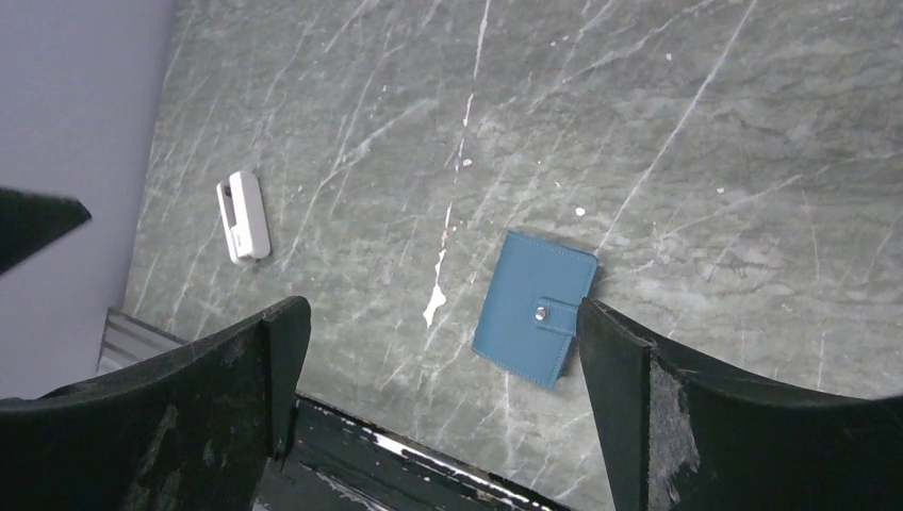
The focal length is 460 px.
> can u tell if the wallet is left or right of gripper
Right.
> Approach-axis distance from fingertips to the wallet, please. Report lengths in millimeters.
135 mm.
